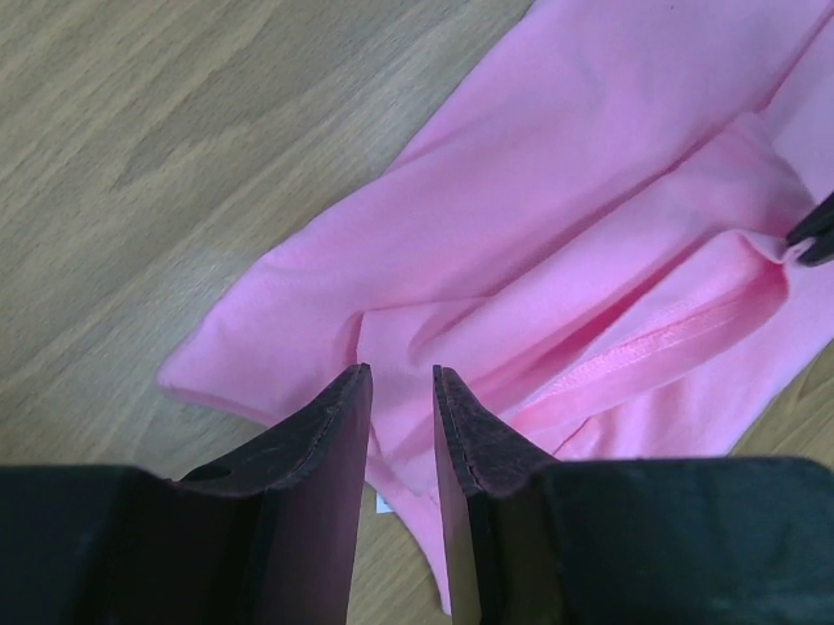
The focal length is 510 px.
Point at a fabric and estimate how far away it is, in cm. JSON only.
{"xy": [568, 244], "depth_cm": 19.9}
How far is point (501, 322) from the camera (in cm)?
18.9
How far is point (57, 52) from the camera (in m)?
0.171
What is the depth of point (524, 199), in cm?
20.7
